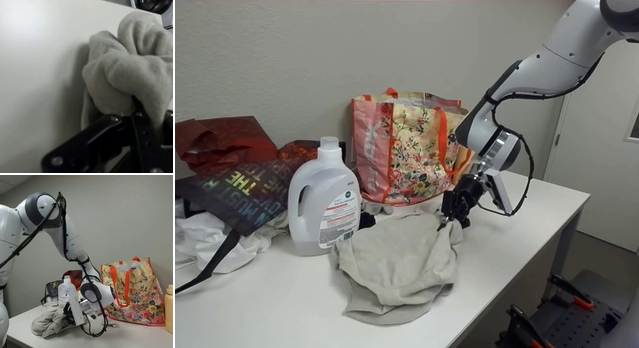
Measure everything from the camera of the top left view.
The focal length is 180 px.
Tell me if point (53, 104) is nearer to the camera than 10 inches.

yes

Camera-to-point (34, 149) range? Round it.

7 inches

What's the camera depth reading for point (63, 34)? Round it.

9 inches

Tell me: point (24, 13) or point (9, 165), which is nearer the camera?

point (9, 165)

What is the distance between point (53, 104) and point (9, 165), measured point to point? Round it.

3 inches

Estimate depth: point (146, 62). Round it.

5 inches

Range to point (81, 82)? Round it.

9 inches

